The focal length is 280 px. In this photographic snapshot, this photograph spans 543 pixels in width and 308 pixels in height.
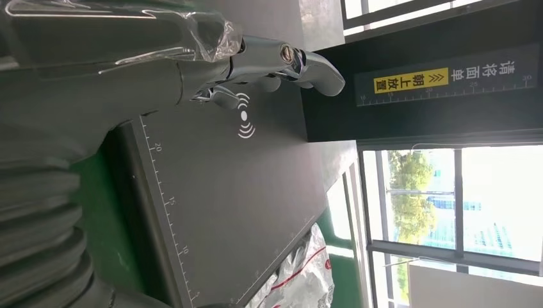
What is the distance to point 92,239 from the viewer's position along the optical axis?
0.182 meters
